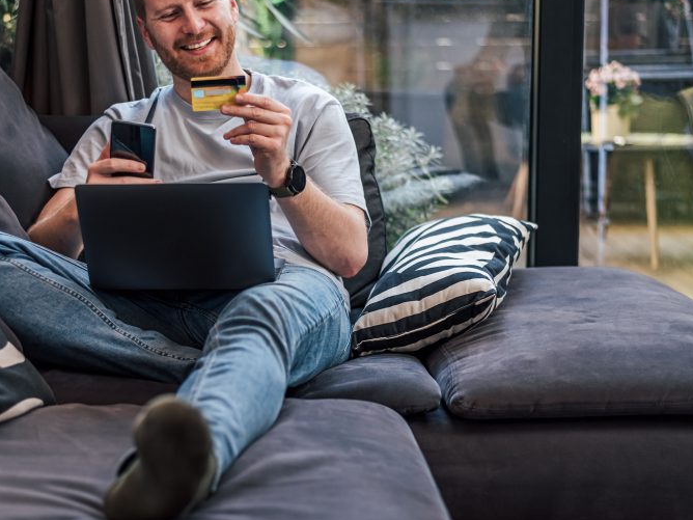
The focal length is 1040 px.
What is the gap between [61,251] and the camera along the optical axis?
6.63 ft

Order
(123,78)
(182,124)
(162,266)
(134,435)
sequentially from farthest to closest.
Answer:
1. (123,78)
2. (182,124)
3. (162,266)
4. (134,435)

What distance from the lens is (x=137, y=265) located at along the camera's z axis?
1.70 m

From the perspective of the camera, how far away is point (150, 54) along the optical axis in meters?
2.72

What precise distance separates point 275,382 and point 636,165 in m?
1.93

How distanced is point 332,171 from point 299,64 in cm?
105

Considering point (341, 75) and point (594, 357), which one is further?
point (341, 75)

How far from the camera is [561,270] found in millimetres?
2452

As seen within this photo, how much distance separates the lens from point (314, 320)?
1.71m

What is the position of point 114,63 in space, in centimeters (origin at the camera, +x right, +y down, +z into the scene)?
(-59, -50, 260)

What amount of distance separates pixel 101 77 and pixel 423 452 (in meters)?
1.41

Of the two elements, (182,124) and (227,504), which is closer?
(227,504)

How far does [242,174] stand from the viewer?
2048mm

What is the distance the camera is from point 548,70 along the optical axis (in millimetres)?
2940

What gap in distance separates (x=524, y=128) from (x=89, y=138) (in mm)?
1371

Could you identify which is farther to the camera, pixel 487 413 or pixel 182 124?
pixel 182 124

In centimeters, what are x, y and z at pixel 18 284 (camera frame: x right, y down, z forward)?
(-54, 4, 166)

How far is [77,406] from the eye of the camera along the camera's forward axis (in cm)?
152

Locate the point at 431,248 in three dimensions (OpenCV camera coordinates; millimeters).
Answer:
(173, -24, 2146)

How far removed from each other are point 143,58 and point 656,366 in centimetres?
160

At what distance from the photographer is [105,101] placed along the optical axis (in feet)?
8.54

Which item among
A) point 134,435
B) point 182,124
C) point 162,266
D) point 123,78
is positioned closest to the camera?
point 134,435

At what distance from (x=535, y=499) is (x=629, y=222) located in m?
1.58
